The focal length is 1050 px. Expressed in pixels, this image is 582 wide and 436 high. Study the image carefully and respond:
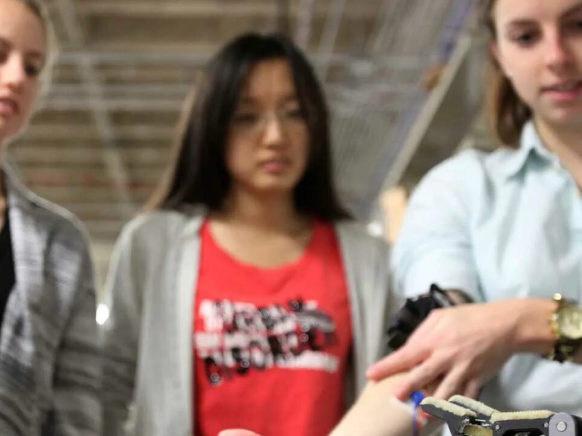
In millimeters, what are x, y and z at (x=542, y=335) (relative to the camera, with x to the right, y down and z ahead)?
(267, 127, 1151)

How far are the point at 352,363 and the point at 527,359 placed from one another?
1.57ft

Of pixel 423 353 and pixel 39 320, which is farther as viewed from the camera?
pixel 39 320

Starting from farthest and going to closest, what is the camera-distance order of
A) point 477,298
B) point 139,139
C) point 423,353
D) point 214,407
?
point 139,139
point 214,407
point 477,298
point 423,353

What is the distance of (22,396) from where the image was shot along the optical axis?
1524 millimetres

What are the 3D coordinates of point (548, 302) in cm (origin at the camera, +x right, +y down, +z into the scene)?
(28, 9, 117)

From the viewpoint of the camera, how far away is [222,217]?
6.16ft

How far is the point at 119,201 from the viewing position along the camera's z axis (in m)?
7.80

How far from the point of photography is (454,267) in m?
1.34

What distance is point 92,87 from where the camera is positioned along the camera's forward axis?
5481 millimetres

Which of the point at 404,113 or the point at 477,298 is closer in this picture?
the point at 477,298

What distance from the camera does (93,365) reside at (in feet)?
5.49

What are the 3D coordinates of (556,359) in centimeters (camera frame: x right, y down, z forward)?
(29, 16, 117)

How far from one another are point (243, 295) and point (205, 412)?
20 centimetres

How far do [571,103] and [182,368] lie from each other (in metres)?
0.70

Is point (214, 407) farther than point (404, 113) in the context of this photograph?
No

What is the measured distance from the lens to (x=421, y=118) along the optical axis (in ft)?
10.2

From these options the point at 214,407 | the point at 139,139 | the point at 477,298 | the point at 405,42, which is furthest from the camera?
the point at 139,139

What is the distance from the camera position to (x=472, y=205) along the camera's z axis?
1.43 m

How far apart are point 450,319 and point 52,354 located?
724 mm

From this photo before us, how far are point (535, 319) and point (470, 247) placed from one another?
25cm

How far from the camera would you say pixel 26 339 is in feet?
5.07

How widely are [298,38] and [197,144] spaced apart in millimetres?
3405
